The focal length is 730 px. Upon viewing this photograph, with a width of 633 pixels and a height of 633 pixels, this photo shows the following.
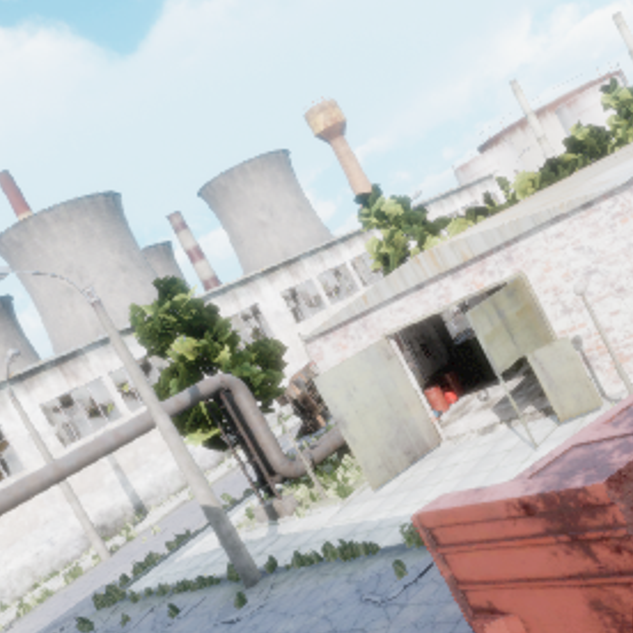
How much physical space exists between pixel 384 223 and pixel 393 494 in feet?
66.6

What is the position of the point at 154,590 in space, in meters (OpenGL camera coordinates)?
(-5.01, -8.96, -25.71)

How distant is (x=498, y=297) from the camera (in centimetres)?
1856

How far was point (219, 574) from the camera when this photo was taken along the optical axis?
22874mm

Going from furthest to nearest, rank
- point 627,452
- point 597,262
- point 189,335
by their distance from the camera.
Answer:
point 189,335, point 597,262, point 627,452

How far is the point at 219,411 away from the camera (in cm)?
2733

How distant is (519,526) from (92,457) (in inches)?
677

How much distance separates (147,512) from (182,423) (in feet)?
61.3

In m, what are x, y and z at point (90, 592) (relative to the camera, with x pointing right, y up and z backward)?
(-8.50, -10.86, -31.41)

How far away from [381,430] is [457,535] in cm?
1469

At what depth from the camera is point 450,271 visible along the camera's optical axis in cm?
2084

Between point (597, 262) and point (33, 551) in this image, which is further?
point (33, 551)

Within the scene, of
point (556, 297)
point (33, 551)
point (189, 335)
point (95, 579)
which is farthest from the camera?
point (33, 551)

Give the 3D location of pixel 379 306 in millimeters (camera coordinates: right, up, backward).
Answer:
(2109, 329, -23107)

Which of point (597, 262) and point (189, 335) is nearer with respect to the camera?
point (597, 262)

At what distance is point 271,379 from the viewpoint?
2793 cm

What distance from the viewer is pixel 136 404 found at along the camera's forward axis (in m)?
71.3

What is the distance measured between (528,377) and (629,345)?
750 cm

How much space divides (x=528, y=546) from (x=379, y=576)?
9.14 m

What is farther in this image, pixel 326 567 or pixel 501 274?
pixel 501 274

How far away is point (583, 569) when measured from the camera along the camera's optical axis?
6928 millimetres

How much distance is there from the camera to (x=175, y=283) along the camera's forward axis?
28505mm

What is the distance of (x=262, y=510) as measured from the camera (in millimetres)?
26215
